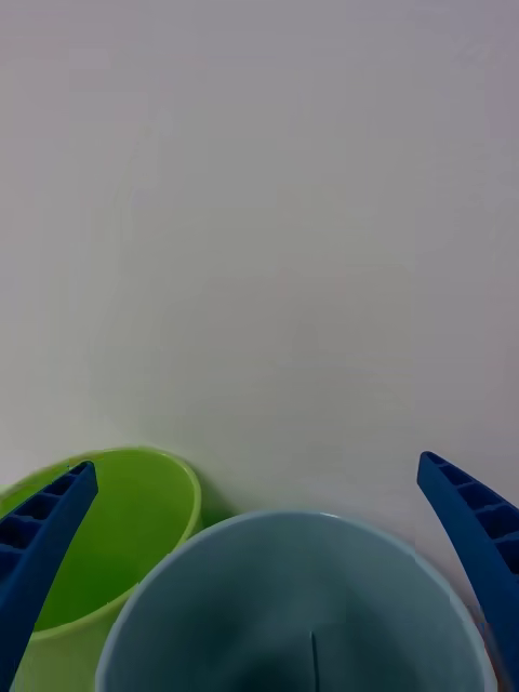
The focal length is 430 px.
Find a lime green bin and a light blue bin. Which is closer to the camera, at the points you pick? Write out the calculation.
Lime green bin: pixel (140, 508), depth: about 36.1 cm
Light blue bin: pixel (265, 601), depth: about 26.7 cm
Depths: 26.7 < 36.1
Closer to the camera: light blue bin
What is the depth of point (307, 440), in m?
0.254
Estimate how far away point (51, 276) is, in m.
0.325
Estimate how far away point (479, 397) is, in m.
0.193
